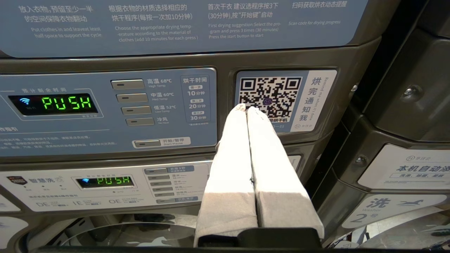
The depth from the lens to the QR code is 23.3 cm.
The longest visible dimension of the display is 7.0 cm.
